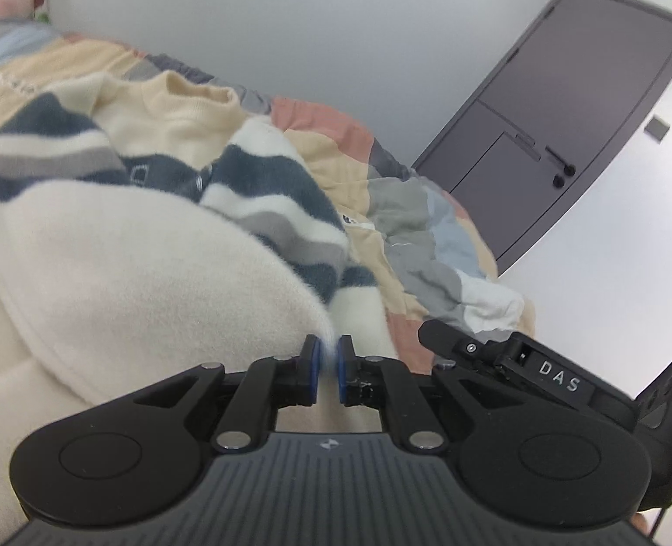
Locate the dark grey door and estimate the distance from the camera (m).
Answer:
(563,137), 1.008 metres
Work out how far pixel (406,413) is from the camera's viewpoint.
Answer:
It's 0.071 metres away.
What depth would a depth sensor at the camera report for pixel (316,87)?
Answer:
1.435 metres.
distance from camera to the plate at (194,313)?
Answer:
I don't see the plate anywhere in the frame.
